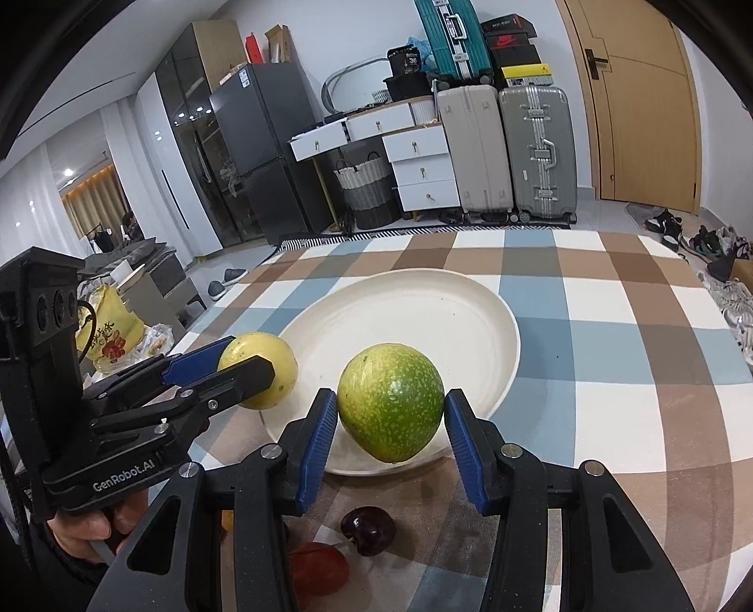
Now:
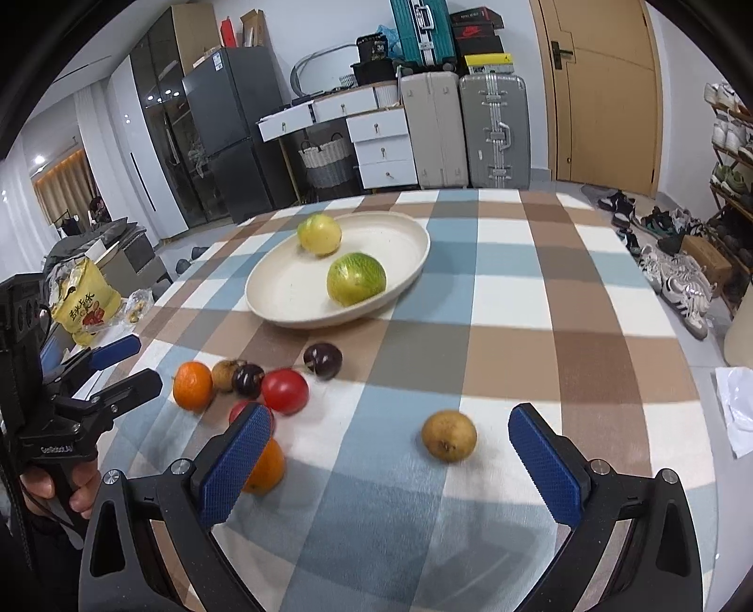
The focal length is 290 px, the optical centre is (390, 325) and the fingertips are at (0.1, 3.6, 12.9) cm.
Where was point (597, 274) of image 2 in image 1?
[707, 369]
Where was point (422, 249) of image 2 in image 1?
[507, 340]
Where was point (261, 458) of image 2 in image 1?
out of view
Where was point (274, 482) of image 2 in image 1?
out of view
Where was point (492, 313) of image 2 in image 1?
[599, 448]
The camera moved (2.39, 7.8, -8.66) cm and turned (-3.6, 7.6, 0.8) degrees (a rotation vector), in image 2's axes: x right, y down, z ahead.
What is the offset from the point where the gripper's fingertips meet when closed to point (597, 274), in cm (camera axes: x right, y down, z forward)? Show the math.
Same point in image 1: (707, 369)
Lens distortion: too large to triangulate
Depth by eye: about 24.9 cm
Right of the camera: about 22.3 cm
Down from the camera: about -5.5 cm
Offset = (right, down, depth) - fingertips = (22.3, -5.5, 24.9) - (0.1, 3.6, 12.9) = (22.2, -9.1, 12.0) cm
Between the fingers? no
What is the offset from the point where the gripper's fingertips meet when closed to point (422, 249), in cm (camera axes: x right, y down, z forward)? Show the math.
Same point in image 1: (507, 340)
Lens distortion: small
Without the rotation = (507, 340) rotated by (3.6, -7.6, -0.8) degrees = (464, 320)
Shift in y = 320 - 249 = 71 px
Pixels from centre = 320 - 325 = -5 px
Depth = (focal length * move down - pixels from centre * move ahead) / shift = (290 * 7.8 - (-5) * (-8.66)) / 71 = (2262 - 43.3) / 71 = 2218.7 / 71 = 31.2 cm
Right of the camera: about 3.6 cm
Down from the camera: about -8.4 cm
Offset = (right, down, depth) - fingertips = (3.6, -8.4, 31.2) - (0.1, 3.6, 12.9) = (3.5, -12.0, 18.3) cm
Between the fingers? no
